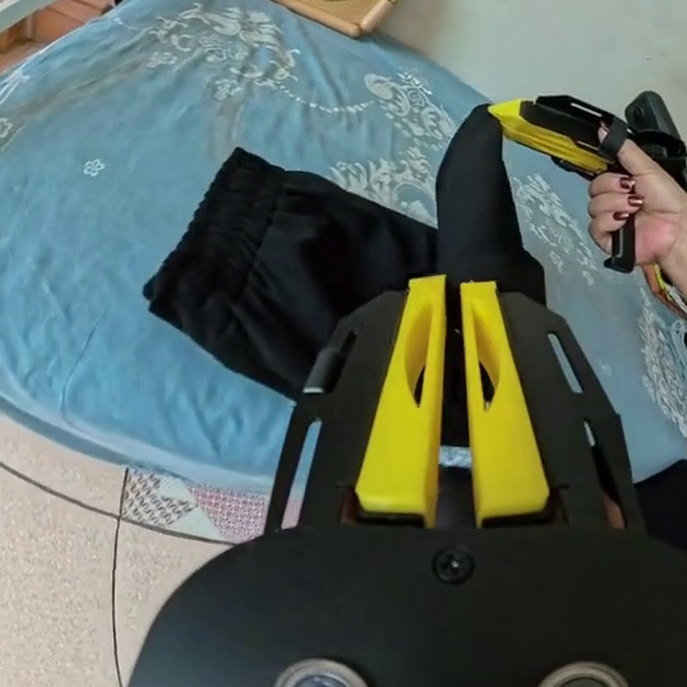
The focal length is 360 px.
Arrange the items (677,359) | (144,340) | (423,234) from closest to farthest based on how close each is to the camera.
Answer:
(144,340)
(423,234)
(677,359)

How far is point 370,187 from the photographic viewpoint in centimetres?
70.6

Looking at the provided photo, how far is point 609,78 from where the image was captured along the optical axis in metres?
0.891

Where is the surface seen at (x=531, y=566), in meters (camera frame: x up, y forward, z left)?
(-0.037, 0.046, -0.027)

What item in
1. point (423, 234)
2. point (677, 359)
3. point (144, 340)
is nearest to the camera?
point (144, 340)

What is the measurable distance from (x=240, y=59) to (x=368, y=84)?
1.251 feet

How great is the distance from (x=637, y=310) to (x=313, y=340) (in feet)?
3.790

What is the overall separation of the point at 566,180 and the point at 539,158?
159mm

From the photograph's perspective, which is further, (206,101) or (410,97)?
(410,97)

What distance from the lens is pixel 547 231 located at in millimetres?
918

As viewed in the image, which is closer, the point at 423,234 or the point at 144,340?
the point at 144,340

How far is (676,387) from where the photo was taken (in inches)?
33.80

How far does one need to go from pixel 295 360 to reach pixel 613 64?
5.170 ft

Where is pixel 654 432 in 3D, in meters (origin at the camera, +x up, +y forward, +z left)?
(-0.286, 0.725, -0.833)

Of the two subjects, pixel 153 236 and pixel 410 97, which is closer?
pixel 153 236

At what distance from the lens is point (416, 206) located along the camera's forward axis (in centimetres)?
73.7

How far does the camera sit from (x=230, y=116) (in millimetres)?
646

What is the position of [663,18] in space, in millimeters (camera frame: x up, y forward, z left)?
(1182, 556, -1055)

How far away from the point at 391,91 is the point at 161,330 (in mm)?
940

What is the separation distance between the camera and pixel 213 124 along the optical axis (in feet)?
2.041

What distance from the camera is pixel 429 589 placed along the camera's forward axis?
4.8 centimetres

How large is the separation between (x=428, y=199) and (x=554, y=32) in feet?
3.224

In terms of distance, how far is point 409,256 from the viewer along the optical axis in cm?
60.7
